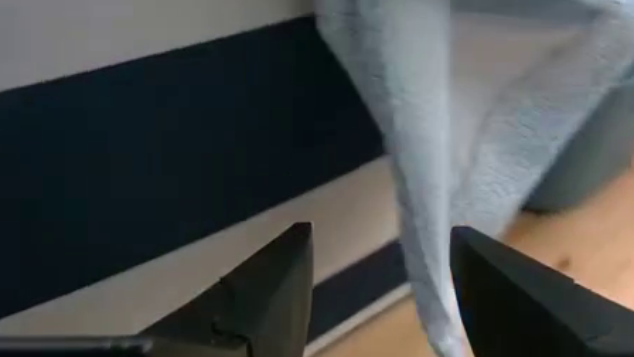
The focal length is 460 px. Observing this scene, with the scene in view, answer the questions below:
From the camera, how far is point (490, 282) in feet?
0.267

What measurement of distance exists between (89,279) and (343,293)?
136 mm

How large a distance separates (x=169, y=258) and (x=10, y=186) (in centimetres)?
5.3

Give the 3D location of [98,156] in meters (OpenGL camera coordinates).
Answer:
(-0.060, 0.006, -0.129)

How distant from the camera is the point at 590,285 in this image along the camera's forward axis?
1.015 ft

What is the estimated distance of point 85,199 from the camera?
0.133 metres

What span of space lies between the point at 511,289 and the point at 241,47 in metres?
0.099

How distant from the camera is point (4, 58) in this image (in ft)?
0.353

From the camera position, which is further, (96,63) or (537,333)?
(96,63)

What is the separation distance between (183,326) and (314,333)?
0.699 feet

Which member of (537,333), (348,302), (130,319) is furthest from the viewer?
(348,302)

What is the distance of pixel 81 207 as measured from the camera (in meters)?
0.134

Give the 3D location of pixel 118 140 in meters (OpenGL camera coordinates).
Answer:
(-0.055, 0.011, -0.130)

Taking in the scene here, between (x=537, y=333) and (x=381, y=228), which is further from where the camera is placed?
(x=381, y=228)

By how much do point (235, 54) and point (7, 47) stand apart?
5.5cm

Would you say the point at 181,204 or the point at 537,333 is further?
the point at 181,204

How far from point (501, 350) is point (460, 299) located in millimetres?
19

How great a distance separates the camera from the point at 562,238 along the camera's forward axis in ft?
1.134

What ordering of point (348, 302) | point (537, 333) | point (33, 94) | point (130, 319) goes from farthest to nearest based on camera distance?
point (348, 302) > point (130, 319) > point (33, 94) > point (537, 333)

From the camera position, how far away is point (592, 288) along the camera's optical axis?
12.10 inches

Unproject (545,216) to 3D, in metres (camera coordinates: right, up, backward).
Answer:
(0.187, -0.031, -0.366)

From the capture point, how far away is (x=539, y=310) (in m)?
0.066

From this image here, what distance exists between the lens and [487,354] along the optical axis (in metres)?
0.085
